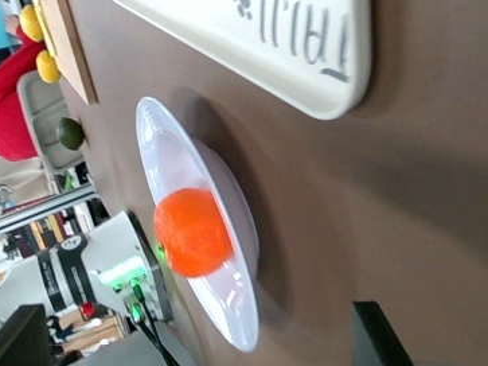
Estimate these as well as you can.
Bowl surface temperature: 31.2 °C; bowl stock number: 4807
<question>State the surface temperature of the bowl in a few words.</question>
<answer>31.2 °C</answer>
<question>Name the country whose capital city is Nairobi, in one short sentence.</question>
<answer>Nairobi is the capital of Kenya.</answer>
<question>Report the distance the orange at (192, 230) lies ahead of the fingertips along the gripper's heading. Use mm.</question>
<answer>232 mm</answer>
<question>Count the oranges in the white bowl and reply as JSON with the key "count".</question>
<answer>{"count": 1}</answer>
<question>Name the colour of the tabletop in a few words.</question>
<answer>Brownish grey</answer>
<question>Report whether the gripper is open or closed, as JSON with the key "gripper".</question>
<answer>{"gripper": "open"}</answer>
